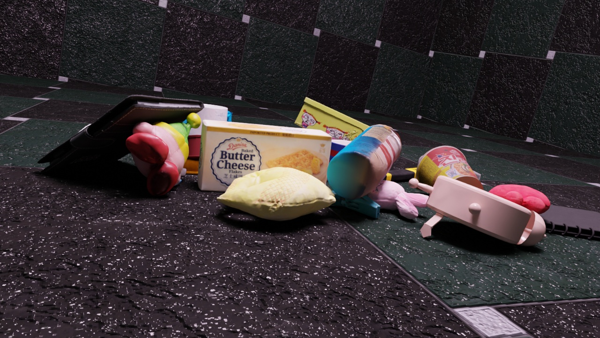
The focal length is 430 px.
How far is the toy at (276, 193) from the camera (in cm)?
59.7
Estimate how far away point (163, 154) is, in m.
0.59
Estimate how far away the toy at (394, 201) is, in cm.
68.5
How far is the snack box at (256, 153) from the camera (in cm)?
70.1
